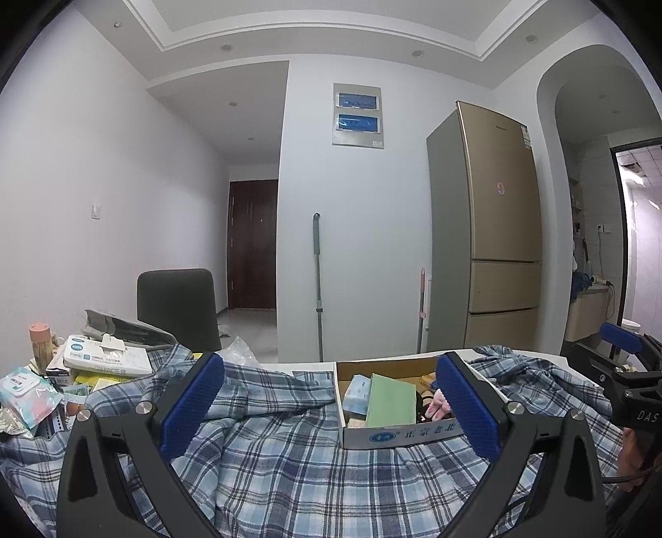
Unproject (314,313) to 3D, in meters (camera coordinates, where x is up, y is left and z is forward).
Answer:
(-0.197, 0.097, 1.488)

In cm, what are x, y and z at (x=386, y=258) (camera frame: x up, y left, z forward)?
(12.3, -33.3, 149.2)

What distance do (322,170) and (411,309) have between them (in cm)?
101.4

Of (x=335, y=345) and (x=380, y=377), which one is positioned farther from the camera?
(x=335, y=345)

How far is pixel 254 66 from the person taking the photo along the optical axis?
4.527 ft

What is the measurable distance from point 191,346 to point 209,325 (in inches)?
4.99

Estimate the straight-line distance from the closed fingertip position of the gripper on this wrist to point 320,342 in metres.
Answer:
1.40

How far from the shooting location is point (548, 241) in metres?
1.15

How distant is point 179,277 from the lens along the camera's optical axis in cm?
89.6

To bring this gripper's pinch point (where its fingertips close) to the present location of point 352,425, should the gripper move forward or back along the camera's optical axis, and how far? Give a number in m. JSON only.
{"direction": "forward", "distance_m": 0.163}

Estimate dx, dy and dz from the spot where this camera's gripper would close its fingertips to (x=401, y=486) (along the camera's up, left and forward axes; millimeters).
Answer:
(-178, -73, 59)

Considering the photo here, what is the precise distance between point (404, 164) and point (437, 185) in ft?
0.87

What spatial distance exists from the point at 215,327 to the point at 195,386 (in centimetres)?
114.4

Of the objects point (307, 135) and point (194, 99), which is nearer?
point (307, 135)

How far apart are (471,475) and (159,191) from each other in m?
2.70

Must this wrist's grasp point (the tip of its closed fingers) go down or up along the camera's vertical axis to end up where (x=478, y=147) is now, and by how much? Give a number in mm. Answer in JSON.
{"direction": "up", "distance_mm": 676}

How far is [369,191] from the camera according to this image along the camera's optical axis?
57.30 inches

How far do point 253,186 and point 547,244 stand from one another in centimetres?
407.8

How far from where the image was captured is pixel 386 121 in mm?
1409

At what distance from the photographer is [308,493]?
0.610 ft

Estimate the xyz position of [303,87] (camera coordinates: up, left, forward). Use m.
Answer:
(1.293, 0.184, 1.350)

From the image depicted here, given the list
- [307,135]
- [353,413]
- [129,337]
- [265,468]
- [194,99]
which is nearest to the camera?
[265,468]

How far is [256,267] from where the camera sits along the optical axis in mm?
4047

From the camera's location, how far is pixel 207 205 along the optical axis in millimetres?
3112

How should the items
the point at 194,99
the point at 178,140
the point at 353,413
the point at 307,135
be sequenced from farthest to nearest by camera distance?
1. the point at 178,140
2. the point at 194,99
3. the point at 307,135
4. the point at 353,413

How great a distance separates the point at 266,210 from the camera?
3978 mm
